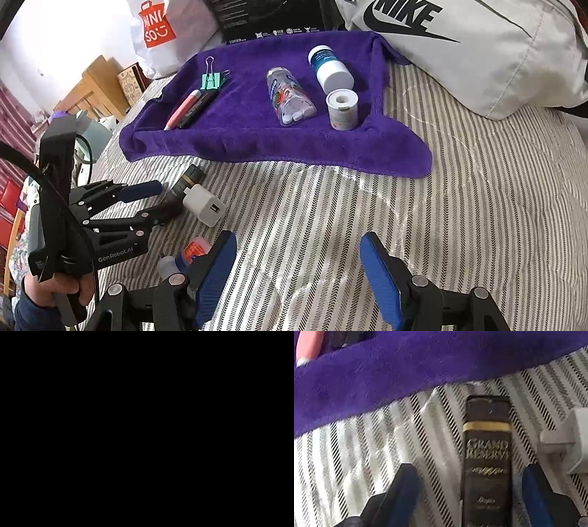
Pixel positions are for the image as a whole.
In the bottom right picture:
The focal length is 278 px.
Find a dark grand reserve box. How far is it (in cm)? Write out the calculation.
Location: (487, 475)
Edge pixels: (461, 475), (512, 477)
Apparent size = sqrt((512 - 461)^2 + (477 - 475)^2) = 51 px
Actual size: about 2.2 cm
Depth = focal length * actual size / apparent size = 278 * 2.2 / 51 = 12.0 cm
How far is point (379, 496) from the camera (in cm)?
9.3
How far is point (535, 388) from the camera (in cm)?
15.1
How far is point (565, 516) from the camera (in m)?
0.08
